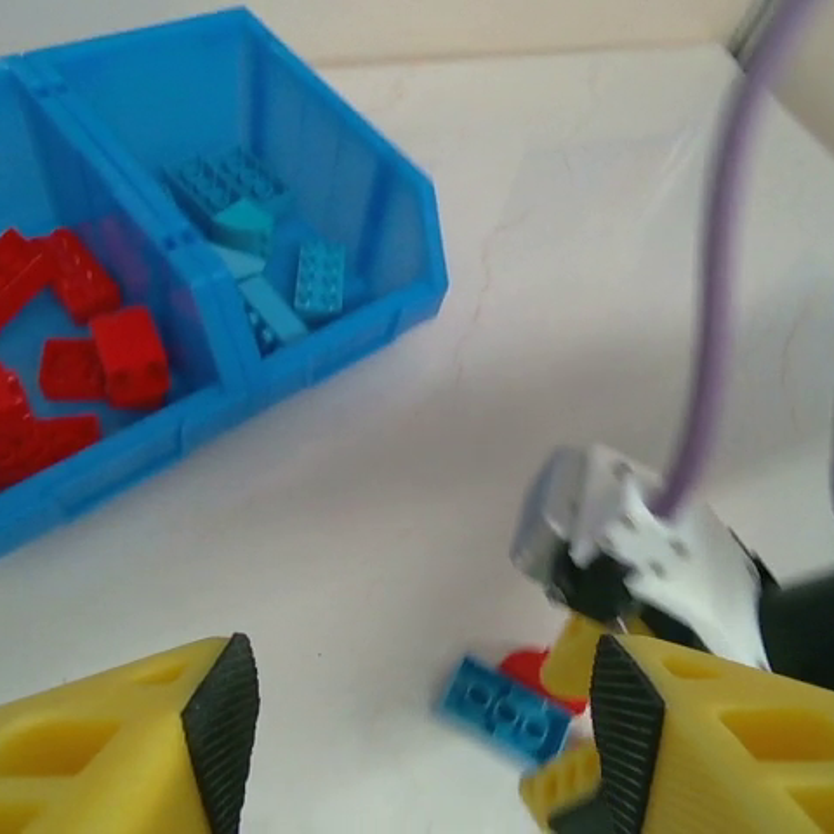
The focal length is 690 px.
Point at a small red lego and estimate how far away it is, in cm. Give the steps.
Position in the image: (127, 339)
Edge pixels: (121, 310), (143, 407)
Apparent span = sqrt((143 - 121)^2 + (407 - 310)^2) = 99 px
Physical span ≈ 5.6 cm
Depth = focal length * physical span / apparent span = 690 * 5.6 / 99 = 39.0 cm
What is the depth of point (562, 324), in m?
0.527
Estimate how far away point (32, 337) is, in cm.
41.8
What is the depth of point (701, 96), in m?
0.760
